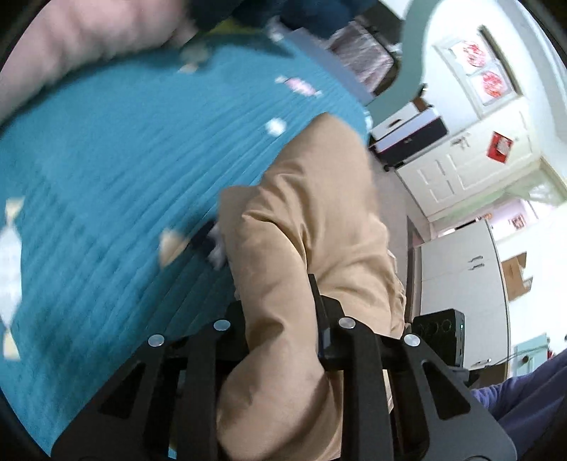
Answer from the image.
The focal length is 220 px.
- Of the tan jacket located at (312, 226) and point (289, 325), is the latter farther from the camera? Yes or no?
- no
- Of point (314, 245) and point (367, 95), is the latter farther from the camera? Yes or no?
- yes
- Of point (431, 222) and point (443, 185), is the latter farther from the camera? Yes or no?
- no
